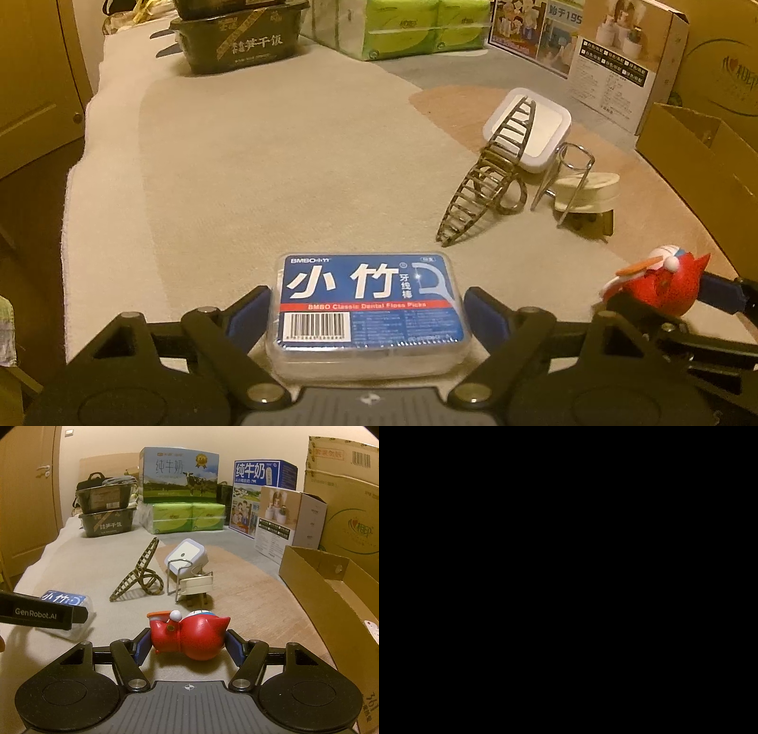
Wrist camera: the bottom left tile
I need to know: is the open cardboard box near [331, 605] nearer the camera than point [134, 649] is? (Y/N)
N
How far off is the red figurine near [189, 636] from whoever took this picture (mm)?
119 mm
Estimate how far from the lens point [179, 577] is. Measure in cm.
27.5 cm
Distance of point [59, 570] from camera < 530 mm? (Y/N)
Y
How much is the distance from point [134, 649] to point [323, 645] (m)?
0.222 m
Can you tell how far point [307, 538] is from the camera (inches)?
13.2 in
